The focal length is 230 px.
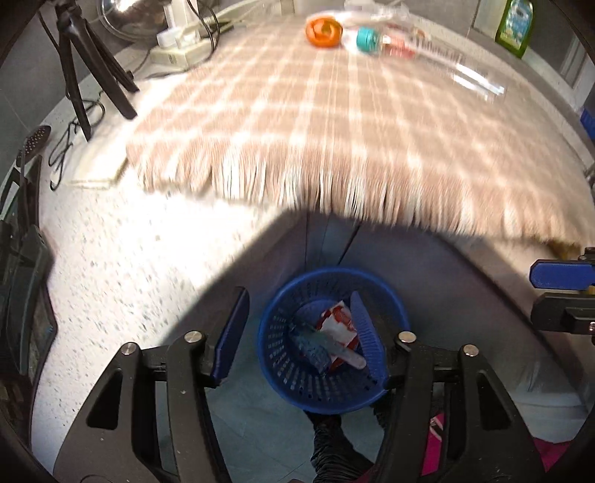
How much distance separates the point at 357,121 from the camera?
150mm

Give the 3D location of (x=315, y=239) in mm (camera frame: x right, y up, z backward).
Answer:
(25, -6, -349)

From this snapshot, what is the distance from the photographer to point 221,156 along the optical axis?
131 mm

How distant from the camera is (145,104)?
0.192 meters

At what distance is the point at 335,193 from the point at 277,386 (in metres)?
0.313

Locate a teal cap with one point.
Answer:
[366,38]

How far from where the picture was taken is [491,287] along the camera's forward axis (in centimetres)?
17.5

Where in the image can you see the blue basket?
(282, 356)

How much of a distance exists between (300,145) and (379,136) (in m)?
0.057

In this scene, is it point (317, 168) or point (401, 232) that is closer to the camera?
point (317, 168)

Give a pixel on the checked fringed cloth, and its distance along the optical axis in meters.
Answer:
(334, 123), 0.147 meters

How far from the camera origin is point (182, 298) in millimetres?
111

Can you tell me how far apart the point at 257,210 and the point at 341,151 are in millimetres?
62

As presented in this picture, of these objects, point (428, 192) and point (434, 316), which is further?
point (434, 316)

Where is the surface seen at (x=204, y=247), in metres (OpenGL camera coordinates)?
(-0.054, -0.007, -0.123)

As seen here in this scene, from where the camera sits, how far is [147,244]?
0.124 m

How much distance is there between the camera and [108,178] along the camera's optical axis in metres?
0.144

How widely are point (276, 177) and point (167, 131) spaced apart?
0.334 feet

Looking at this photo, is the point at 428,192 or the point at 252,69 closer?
the point at 428,192

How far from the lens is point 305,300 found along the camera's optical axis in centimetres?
47.4
